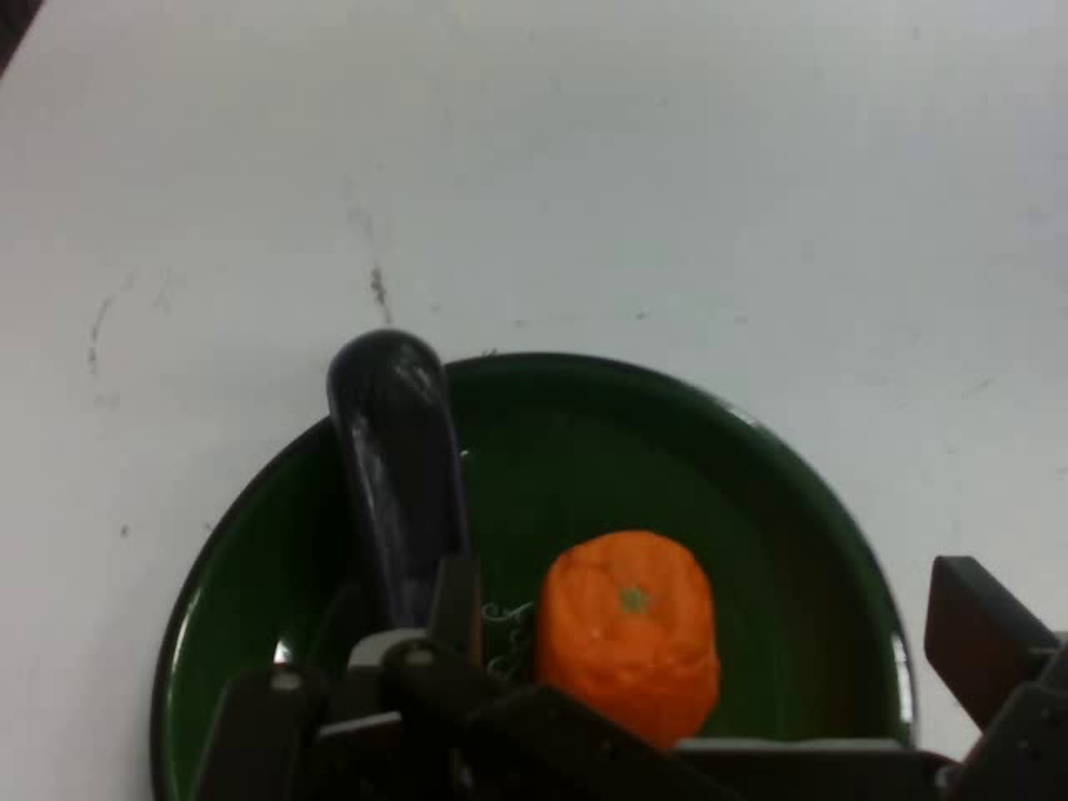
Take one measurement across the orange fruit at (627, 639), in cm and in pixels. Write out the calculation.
Real size ≈ 5.0 cm
Edges: (538, 639), (715, 639)
Size in pixels = 715 - 538 = 177 px
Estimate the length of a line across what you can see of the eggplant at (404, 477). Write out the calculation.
Real size ≈ 3.3 cm
Edges: (352, 487), (460, 467)
Size in pixels = √((460 - 352)² + (487 - 467)²) = 110 px
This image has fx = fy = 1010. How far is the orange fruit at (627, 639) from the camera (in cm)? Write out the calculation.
Depth = focal length · real size / size in pixels = 1010 · 5.0 / 177 = 28.5 cm
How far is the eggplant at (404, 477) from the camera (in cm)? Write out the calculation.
Depth = focal length · real size / size in pixels = 1010 · 3.3 / 110 = 30.3 cm
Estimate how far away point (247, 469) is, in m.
0.374
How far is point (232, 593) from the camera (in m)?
0.322
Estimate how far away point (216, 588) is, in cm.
31.9
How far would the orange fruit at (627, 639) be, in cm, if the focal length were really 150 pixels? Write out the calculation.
Depth = focal length · real size / size in pixels = 150 · 5.0 / 177 = 4.2 cm
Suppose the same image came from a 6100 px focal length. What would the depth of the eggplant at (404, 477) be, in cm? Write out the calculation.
Depth = focal length · real size / size in pixels = 6100 · 3.3 / 110 = 183.0 cm
